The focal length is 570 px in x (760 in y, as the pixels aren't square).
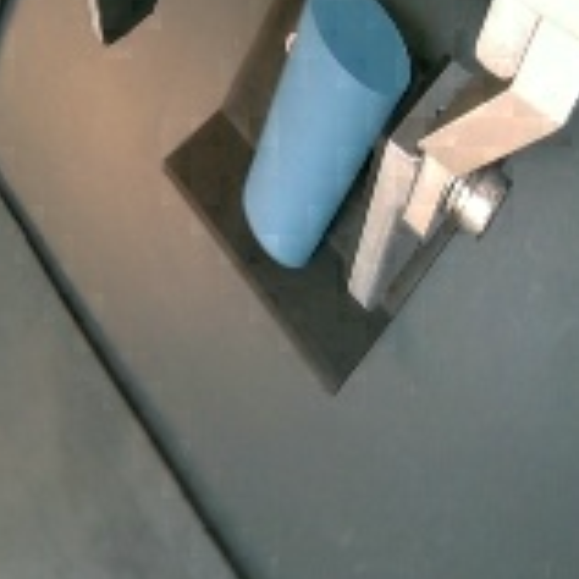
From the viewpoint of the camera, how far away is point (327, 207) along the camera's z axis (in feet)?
0.782

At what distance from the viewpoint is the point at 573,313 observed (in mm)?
255

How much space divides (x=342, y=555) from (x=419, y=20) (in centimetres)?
20.6

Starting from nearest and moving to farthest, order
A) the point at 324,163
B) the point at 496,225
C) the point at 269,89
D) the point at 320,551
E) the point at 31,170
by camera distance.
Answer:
the point at 324,163, the point at 496,225, the point at 269,89, the point at 320,551, the point at 31,170

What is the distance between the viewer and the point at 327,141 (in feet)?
0.685

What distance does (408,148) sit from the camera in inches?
4.27

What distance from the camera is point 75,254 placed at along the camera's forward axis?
14.34 inches

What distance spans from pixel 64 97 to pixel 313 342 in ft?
0.683

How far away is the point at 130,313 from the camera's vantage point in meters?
0.352

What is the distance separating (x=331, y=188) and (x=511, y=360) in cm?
10.3

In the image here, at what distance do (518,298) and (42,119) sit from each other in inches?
11.56

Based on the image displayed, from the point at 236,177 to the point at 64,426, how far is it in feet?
0.537

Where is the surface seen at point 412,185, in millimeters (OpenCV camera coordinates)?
(23, -15, 112)

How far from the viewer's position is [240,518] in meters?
0.340

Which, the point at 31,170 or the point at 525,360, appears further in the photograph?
the point at 31,170

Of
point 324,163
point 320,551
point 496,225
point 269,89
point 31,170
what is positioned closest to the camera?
point 324,163

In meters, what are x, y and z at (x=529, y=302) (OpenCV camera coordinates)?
(0.101, 0.003, 0.260)

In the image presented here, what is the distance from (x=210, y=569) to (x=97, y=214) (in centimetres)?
17.5

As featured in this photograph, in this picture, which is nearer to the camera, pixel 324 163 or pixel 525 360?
pixel 324 163

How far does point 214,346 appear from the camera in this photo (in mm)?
330

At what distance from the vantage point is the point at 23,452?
0.334 meters

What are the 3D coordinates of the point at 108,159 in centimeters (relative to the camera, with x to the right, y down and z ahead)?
(-11.3, -6.1, 34.1)

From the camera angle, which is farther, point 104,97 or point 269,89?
point 104,97
